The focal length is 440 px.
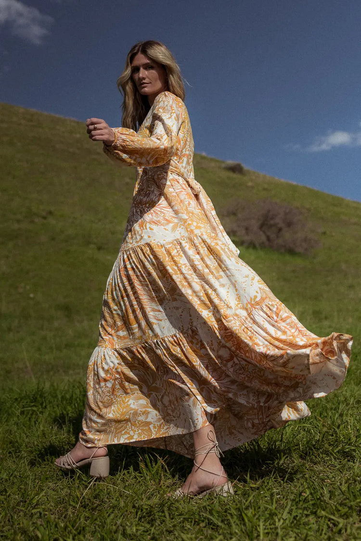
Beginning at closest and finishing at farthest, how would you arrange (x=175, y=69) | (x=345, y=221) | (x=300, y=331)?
(x=300, y=331), (x=175, y=69), (x=345, y=221)

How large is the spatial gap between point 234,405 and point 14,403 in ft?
7.98

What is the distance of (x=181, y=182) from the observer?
8.42ft

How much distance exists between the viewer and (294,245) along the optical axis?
62.2ft

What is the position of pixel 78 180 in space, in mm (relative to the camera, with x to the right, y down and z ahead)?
(-4879, -4294, 21188)

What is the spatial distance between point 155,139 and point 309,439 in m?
1.91

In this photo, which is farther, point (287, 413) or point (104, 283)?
point (104, 283)

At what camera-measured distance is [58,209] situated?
17391 mm

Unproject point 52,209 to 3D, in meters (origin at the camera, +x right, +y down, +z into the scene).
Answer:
(-4.93, -2.36, 17.12)

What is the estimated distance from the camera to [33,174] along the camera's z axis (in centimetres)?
2025

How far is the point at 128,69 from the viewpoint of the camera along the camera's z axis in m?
2.68

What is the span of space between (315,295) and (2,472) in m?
11.1

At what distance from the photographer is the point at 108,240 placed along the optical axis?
15250mm

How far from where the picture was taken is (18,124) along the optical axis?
1067 inches

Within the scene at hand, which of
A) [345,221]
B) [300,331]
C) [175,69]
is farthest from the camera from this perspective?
[345,221]

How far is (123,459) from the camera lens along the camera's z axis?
2646 mm

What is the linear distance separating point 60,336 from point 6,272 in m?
4.62

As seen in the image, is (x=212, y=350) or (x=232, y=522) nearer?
(x=232, y=522)

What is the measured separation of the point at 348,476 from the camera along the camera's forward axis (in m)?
2.14

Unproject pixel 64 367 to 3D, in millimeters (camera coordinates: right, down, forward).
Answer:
(-1675, 1394, 6398)

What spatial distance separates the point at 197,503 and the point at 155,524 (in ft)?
0.77

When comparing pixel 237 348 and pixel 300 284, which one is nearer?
pixel 237 348

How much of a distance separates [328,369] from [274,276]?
13.5 m
